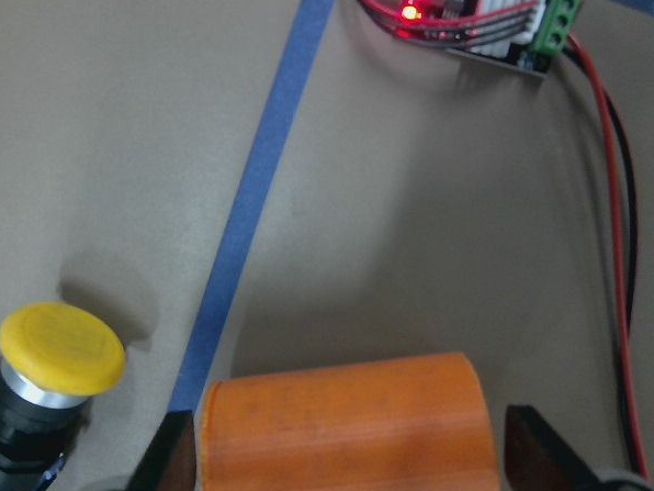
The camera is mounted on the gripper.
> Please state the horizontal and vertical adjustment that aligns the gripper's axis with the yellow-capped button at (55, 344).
In the plane perpendicular to the gripper's axis, the tool must move to align with the yellow-capped button at (55, 344) by 8.8 centimeters to the left and 2.6 centimeters up.
